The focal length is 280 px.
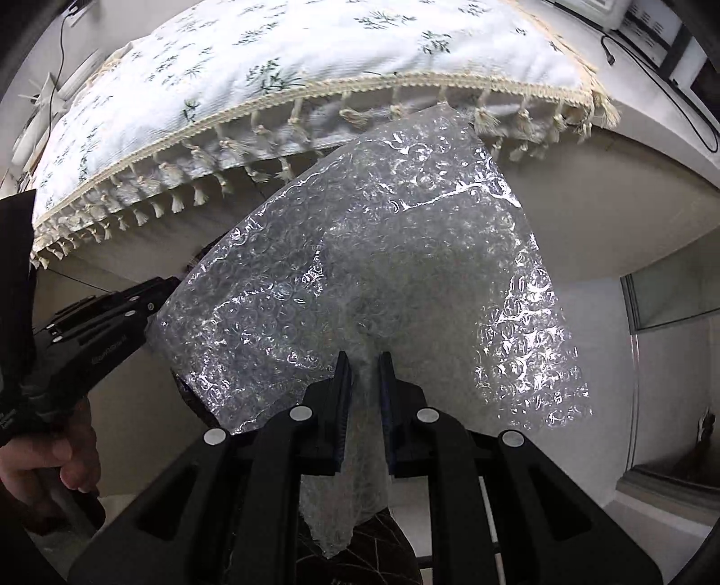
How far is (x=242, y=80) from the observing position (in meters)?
0.12

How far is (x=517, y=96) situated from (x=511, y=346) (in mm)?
157

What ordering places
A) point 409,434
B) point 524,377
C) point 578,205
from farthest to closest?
point 578,205
point 524,377
point 409,434

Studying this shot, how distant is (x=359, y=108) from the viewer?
149 mm

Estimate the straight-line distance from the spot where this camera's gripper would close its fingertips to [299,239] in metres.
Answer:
0.07

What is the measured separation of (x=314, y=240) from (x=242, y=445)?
9.5 centimetres

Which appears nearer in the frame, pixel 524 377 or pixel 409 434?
pixel 409 434

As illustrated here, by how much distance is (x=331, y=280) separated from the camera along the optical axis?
12.7 cm

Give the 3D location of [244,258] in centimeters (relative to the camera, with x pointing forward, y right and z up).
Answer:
(12.7, -6.0, 1.7)

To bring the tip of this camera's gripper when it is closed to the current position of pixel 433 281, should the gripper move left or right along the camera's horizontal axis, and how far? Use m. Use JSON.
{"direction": "right", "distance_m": 0.029}

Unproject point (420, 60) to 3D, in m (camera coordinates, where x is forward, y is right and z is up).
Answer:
(0.116, 0.031, 0.135)

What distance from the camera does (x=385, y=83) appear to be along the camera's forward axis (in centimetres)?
12.9

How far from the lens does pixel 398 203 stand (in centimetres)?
12.8

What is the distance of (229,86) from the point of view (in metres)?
0.12

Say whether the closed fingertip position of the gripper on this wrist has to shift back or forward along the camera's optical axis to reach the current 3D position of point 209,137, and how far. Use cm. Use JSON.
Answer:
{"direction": "forward", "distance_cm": 2.1}

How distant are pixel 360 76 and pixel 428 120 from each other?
0.166ft

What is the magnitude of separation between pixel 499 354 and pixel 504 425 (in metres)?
0.04

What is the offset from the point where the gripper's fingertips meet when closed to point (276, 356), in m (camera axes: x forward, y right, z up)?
(0.001, -0.046, 0.005)

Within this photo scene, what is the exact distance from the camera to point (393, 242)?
12.6 centimetres

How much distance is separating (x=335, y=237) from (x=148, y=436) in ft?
2.24

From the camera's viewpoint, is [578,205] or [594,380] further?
[594,380]

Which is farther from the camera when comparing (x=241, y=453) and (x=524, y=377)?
(x=524, y=377)

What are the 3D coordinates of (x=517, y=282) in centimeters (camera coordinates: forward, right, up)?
(11.8, 7.1, 0.5)

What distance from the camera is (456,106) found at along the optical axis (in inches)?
5.70

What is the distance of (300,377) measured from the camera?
13.1 centimetres

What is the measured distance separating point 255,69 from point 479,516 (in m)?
0.22

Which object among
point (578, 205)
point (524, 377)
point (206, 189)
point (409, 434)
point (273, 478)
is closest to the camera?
point (273, 478)
